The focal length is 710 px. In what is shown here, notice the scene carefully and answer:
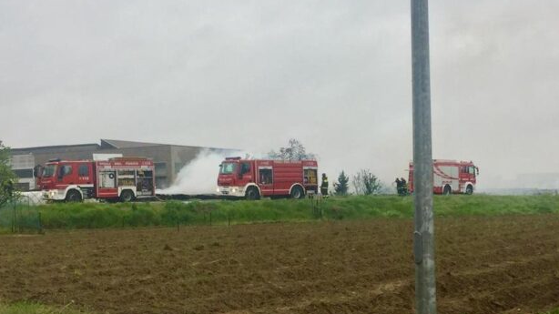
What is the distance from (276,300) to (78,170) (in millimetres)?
29054

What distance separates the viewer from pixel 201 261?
52.6ft

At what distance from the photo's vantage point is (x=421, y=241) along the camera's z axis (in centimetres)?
564

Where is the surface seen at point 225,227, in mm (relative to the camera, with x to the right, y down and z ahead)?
(-2171, 2846, 28676)

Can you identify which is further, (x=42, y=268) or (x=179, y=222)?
(x=179, y=222)

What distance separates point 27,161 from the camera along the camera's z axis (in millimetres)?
77489

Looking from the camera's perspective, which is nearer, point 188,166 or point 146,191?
point 146,191

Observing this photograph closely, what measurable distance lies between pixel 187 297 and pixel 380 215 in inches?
1048

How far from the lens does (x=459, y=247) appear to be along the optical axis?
63.3 ft

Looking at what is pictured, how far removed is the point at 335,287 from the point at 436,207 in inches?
1094

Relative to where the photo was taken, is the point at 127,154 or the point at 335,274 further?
the point at 127,154

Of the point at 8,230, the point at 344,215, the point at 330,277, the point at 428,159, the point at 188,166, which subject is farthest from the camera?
the point at 188,166

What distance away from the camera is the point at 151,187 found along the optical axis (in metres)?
41.9

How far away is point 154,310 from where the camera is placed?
1079 centimetres

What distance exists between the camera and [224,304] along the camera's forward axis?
11557 mm

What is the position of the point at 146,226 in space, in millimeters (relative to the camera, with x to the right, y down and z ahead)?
(-5911, 3067, 31732)

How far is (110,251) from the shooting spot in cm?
1867

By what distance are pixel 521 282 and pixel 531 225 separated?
1392 centimetres

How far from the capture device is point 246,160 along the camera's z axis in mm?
42233

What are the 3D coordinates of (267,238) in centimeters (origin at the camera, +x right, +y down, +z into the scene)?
(-39, 255, 2248)

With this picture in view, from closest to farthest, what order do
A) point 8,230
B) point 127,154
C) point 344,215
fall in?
point 8,230 < point 344,215 < point 127,154

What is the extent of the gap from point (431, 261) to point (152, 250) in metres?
13.7

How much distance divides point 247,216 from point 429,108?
2891cm
